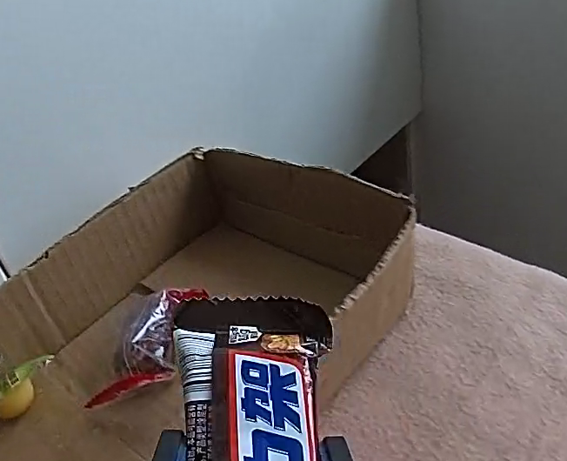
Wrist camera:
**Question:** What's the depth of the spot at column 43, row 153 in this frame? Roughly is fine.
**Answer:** about 33 centimeters

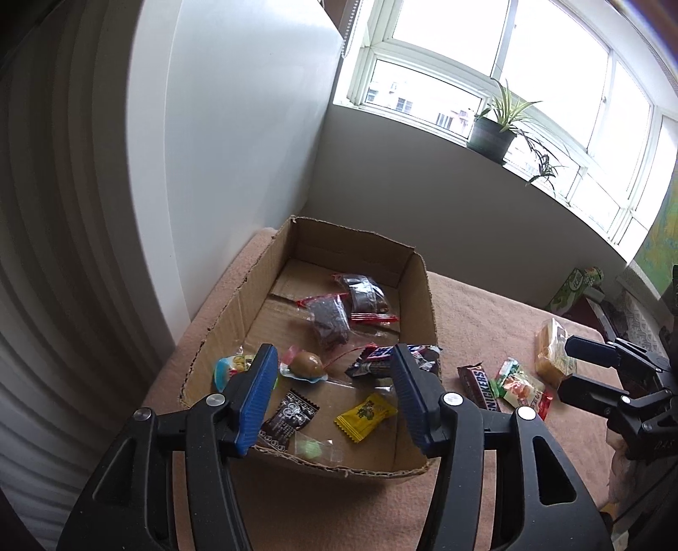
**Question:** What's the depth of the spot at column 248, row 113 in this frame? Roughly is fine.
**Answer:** about 23 centimeters

